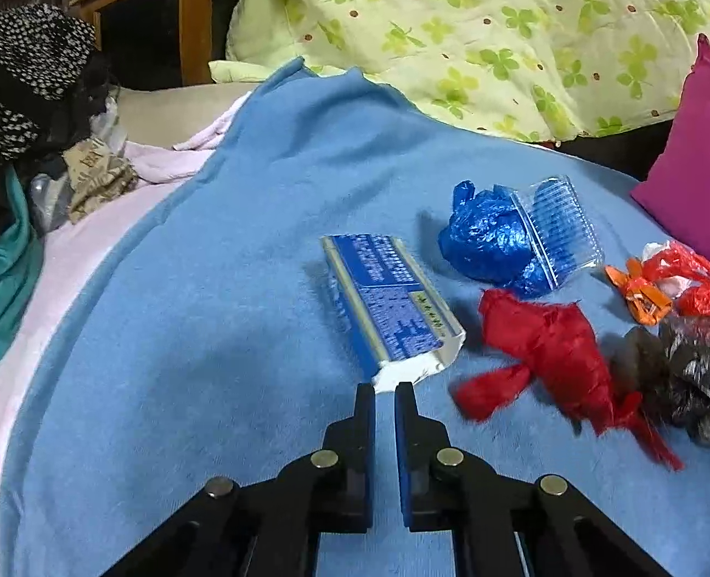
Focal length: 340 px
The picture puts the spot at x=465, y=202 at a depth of 0.233 metres.
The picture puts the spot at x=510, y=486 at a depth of 0.064 metres.
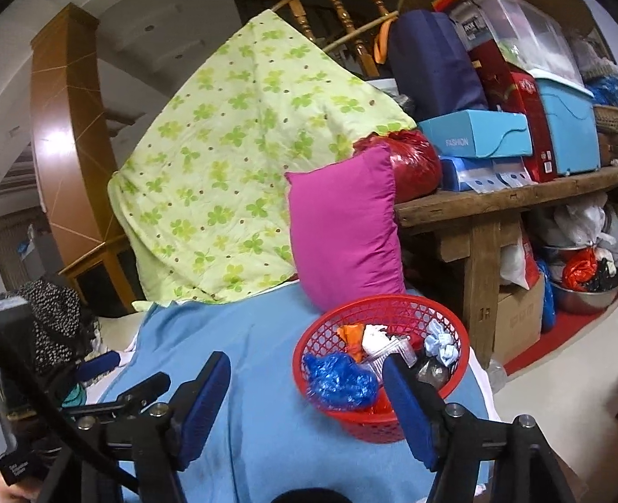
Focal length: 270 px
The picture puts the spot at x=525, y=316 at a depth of 0.703 metres.
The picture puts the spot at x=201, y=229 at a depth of 1.227 metres.
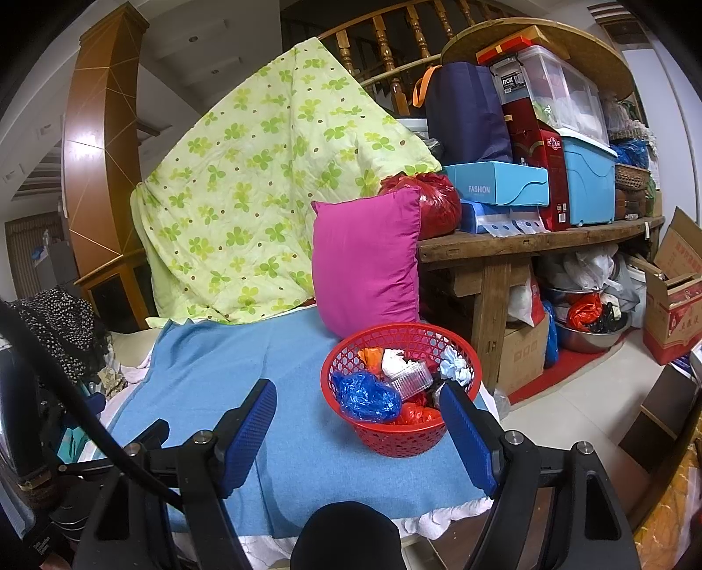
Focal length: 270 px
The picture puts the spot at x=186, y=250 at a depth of 1.099 metres.
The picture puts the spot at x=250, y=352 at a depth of 0.777 metres.
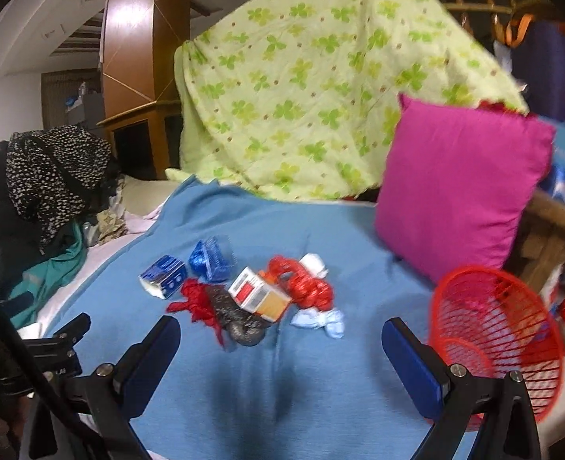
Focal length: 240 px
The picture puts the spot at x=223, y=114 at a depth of 0.994 metres.
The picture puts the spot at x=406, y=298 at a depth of 0.397 metres.
